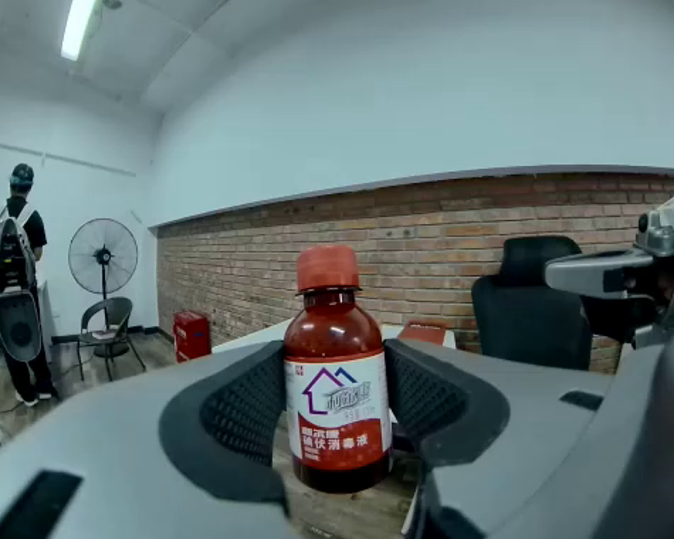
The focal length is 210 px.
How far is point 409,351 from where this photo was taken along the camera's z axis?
0.266 feet

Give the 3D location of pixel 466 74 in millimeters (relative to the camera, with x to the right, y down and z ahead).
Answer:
(590, -840, 632)

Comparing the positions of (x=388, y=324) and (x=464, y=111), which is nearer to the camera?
(x=464, y=111)

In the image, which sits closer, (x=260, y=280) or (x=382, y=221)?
(x=382, y=221)

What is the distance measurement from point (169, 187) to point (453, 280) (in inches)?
101.48

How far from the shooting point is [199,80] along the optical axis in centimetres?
156.9

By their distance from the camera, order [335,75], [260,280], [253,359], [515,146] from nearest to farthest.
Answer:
[253,359], [515,146], [335,75], [260,280]

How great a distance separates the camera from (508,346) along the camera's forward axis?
0.64 meters

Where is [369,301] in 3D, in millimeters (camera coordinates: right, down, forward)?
(161, 160, 1061)

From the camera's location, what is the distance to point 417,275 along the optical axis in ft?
3.12

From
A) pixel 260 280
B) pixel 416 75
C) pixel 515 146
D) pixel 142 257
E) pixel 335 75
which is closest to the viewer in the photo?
pixel 515 146

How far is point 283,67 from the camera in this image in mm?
1061

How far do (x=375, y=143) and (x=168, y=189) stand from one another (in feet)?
7.21

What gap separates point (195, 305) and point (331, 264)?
218.7 centimetres

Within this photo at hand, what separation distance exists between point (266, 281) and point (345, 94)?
1.21 metres

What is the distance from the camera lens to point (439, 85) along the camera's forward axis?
2.273ft

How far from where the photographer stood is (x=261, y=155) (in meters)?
1.16

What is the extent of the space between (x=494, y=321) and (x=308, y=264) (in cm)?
83.1

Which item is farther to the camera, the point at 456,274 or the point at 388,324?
the point at 388,324

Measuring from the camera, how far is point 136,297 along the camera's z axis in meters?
2.07

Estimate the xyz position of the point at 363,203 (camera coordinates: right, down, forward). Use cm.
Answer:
(13.8, -33.3, 104.3)

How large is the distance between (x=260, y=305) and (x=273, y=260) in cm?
32.9

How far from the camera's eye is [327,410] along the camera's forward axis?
0.08 metres
